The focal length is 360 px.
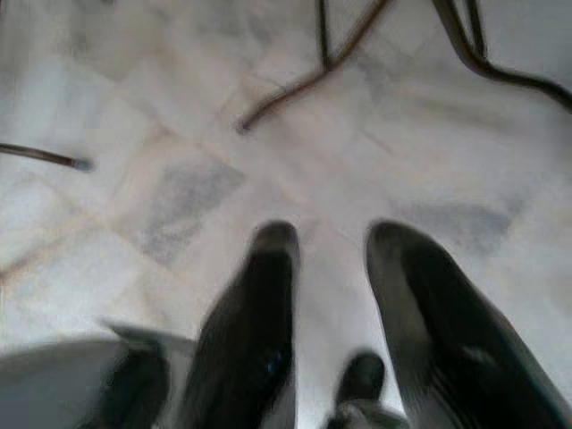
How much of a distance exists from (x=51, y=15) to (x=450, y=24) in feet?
3.317

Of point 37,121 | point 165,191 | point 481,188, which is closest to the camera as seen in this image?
point 481,188

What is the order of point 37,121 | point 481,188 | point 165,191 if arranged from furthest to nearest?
1. point 37,121
2. point 165,191
3. point 481,188

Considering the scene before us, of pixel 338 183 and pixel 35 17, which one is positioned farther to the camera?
pixel 35 17

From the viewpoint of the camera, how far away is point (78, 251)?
0.780m

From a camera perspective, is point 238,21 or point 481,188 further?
point 238,21

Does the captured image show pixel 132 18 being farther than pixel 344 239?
Yes

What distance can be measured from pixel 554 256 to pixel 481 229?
0.385 ft

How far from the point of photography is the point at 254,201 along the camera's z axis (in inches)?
28.30

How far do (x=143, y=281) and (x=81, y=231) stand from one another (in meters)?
0.199

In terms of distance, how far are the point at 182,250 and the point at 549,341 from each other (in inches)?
25.77

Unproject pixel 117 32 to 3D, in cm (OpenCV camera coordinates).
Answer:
(-42.8, -45.6, 90.0)

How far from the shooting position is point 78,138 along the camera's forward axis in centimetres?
85.7

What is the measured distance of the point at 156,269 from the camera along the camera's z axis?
0.728 metres

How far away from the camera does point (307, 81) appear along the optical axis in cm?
60.4

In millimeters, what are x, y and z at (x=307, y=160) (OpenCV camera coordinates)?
(39, -106, 719)

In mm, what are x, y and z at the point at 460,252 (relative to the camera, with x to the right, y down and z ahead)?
(300, 67, 625)

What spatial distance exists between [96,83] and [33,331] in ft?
1.911

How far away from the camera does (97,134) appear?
849 mm

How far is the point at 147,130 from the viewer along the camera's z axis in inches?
32.60

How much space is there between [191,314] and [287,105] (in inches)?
18.48

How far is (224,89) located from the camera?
81.8 centimetres

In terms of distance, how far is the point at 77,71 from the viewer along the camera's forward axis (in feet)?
2.935
